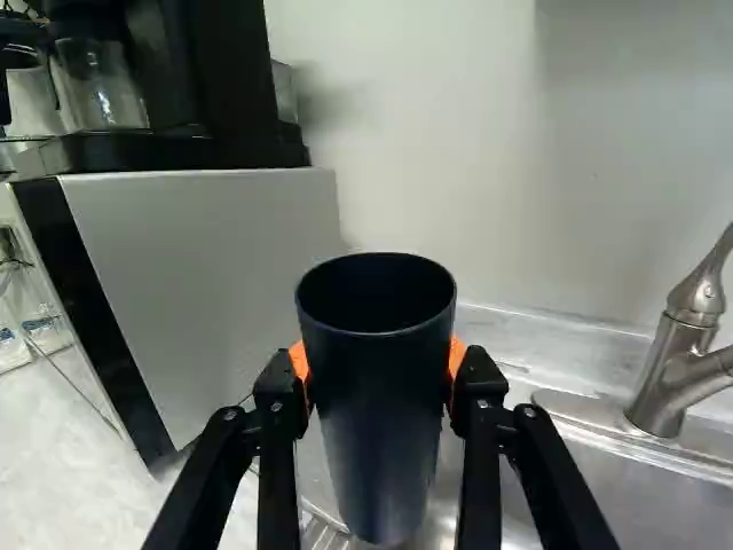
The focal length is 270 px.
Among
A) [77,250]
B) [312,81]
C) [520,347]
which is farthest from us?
[312,81]

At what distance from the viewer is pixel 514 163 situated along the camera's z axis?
1.322 feet

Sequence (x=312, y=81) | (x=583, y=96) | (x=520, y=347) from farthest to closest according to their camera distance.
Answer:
(x=312, y=81)
(x=520, y=347)
(x=583, y=96)

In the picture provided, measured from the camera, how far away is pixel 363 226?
0.56 metres

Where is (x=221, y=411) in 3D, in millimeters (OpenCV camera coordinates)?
(-69, 56, 122)

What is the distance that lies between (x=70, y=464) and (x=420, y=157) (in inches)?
25.38

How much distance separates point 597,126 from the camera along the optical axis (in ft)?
1.14

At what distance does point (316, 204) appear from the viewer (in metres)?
0.45

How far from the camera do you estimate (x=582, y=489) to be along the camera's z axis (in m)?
0.09

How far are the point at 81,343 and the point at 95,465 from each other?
0.724ft

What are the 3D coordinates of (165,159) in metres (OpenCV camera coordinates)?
(-0.219, -0.131, 0.281)

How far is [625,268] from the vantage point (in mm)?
381

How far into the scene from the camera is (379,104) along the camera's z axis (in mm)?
466

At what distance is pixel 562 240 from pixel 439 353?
40.6 cm

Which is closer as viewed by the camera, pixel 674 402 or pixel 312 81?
pixel 674 402

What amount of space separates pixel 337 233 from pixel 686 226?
1.623 feet

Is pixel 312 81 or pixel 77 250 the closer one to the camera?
pixel 77 250

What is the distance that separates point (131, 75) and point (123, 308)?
11.84 inches

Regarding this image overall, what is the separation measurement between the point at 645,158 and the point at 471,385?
0.42m

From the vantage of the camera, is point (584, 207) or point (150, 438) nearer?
point (150, 438)

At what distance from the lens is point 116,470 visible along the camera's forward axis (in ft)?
1.05

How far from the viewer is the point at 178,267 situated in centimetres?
27.9

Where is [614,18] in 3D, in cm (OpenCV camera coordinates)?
(27.9, -31.4, 30.6)
